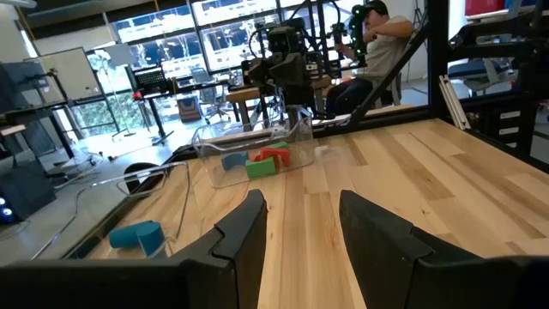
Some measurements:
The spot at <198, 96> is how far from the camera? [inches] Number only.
144.5
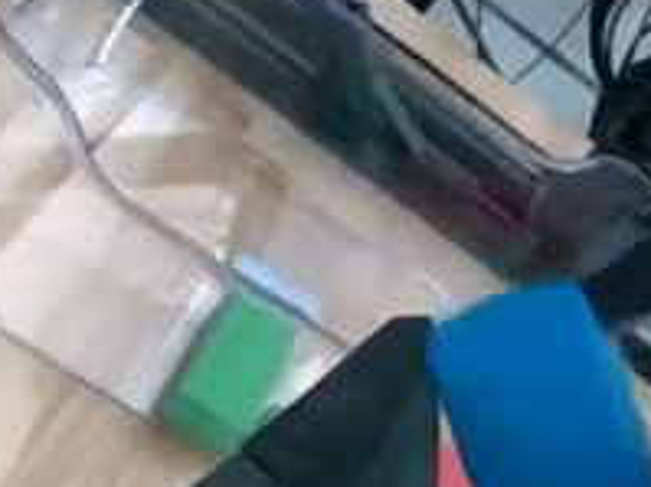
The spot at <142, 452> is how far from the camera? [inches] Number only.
14.0
